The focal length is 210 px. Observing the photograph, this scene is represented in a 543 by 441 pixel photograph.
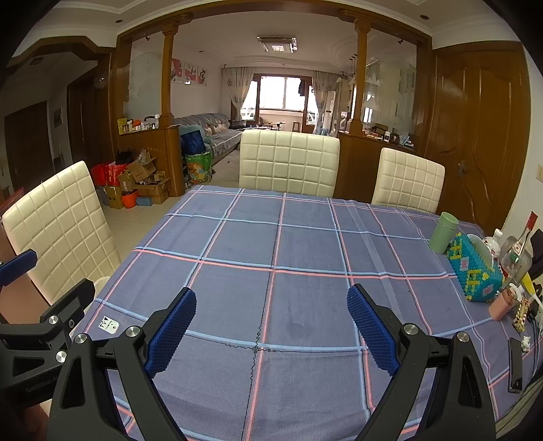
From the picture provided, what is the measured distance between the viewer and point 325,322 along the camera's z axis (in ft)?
1.03

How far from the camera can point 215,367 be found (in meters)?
0.24

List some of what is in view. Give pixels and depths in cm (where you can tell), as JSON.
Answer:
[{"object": "black phone", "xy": [516, 365]}, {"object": "beaded tissue box", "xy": [475, 268]}, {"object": "cloth", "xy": [305, 251], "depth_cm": 46.5}, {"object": "green cup", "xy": [443, 232], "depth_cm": 44.8}]

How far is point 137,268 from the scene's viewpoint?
0.38 meters

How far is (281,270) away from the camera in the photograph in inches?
16.14

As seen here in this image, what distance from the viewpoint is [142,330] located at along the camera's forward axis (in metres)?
0.07

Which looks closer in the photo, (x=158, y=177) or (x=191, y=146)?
(x=158, y=177)

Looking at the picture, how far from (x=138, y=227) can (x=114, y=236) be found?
28.8cm

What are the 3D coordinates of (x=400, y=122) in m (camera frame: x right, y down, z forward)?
(1.566, -1.311, 1.920)

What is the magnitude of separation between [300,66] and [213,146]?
3.52 meters

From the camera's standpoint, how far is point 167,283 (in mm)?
355

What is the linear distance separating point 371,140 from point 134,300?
85.50 inches

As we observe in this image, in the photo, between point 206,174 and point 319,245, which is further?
point 206,174

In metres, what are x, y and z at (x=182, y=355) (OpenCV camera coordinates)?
(-0.129, 0.181, 0.243)

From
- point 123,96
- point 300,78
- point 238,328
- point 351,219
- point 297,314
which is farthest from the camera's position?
point 300,78

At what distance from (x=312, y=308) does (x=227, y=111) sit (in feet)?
20.27

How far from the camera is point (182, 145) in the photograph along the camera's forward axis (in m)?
2.49

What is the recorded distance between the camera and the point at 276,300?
348 millimetres
